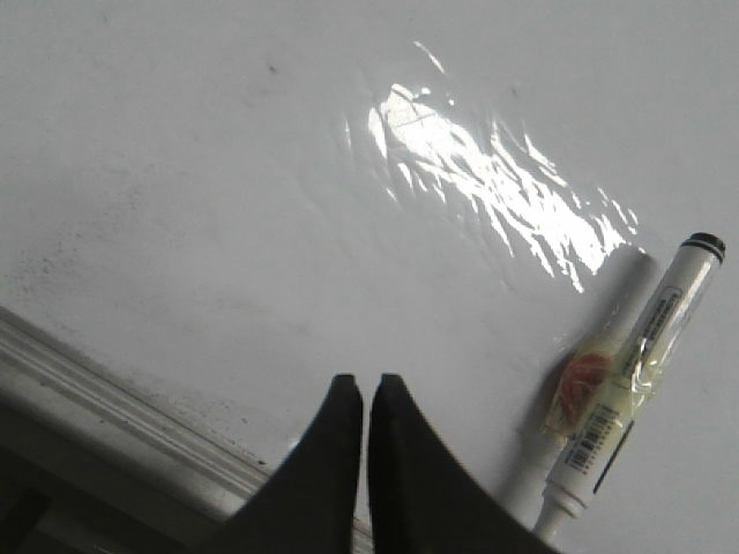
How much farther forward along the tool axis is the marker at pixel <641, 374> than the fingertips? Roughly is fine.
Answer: about 7 centimeters
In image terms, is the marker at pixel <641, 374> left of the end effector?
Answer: no
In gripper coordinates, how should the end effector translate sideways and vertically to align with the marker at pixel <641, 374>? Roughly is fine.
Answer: 9 centimeters to the right, 3 centimeters down
